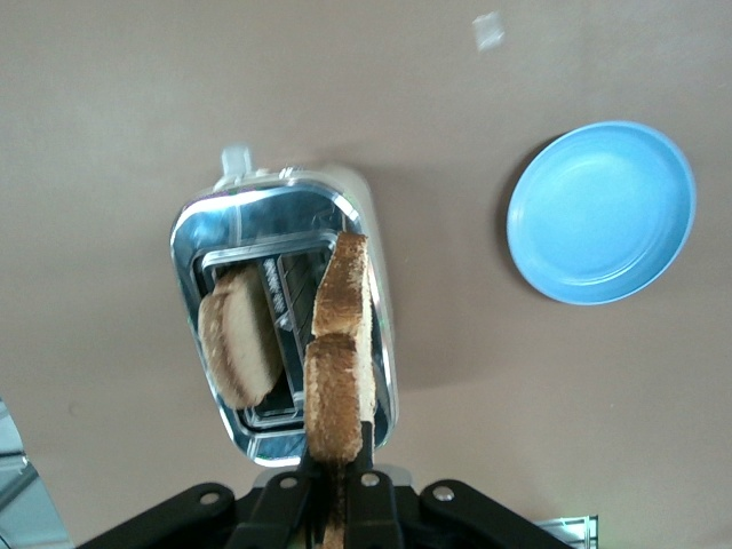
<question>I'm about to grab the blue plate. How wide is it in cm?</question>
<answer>approximately 20.0 cm</answer>
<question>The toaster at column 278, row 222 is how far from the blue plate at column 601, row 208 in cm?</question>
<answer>approximately 36.5 cm</answer>
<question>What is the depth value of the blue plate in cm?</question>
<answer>approximately 48.8 cm</answer>
